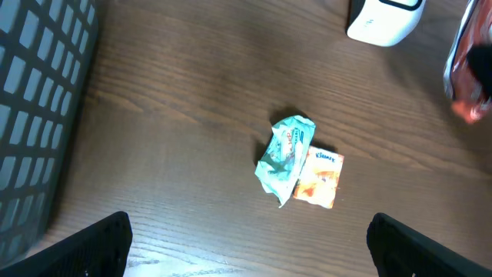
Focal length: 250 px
| the teal packet at pixel x=277, y=172 length | 4.3 inches |
| the teal packet at pixel x=277, y=172 breadth | 1.9 inches |
| the white barcode scanner at pixel x=383, y=19 depth value | 14.0 inches |
